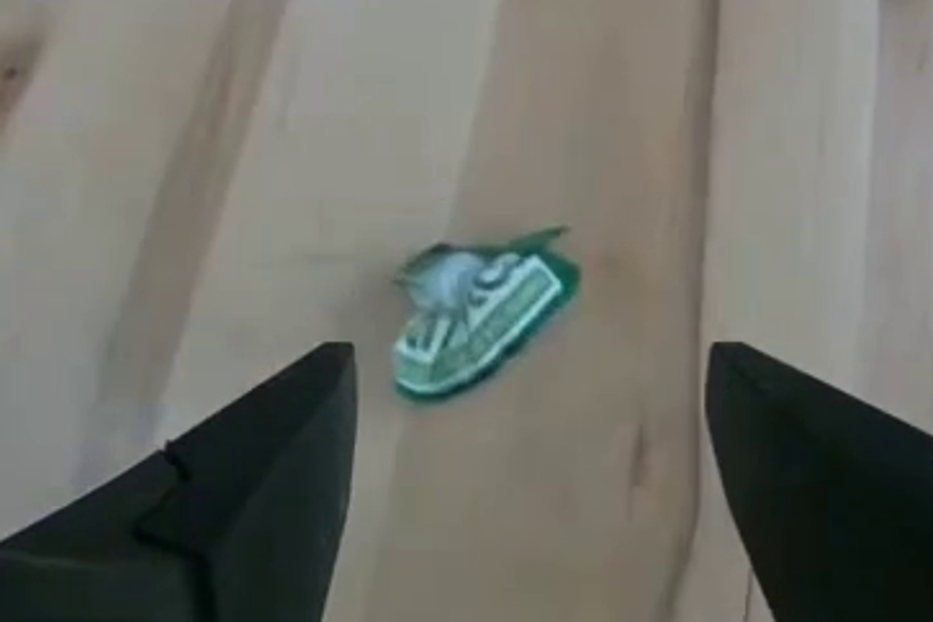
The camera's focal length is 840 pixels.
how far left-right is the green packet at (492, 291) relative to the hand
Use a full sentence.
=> The lateral offset of the green packet at (492, 291) from the gripper fingertips is 0.3 in to the left.
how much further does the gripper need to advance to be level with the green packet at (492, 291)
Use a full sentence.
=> The green packet at (492, 291) lies ahead of the gripper tips, along the gripper axis, by 1.7 in.
